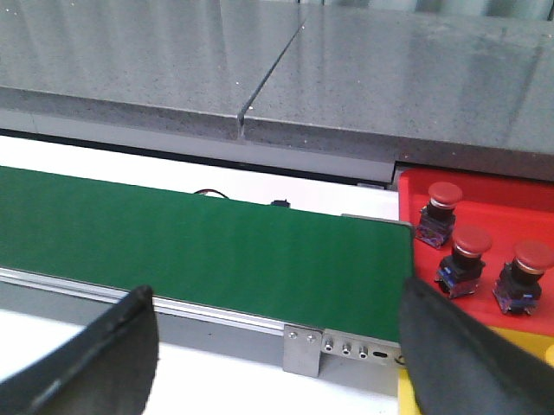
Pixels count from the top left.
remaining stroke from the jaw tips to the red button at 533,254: 27.2 cm.
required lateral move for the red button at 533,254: Right.
